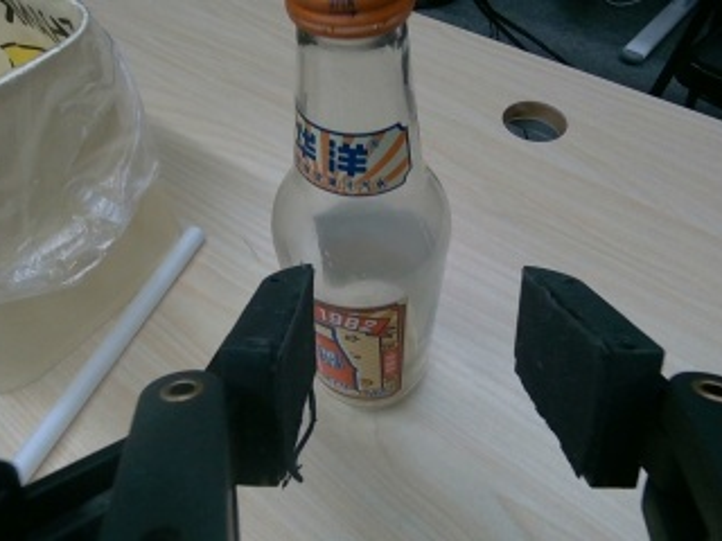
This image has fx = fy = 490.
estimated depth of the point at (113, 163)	0.231 metres
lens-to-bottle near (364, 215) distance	0.139 metres
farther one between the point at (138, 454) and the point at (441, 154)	The point at (441, 154)
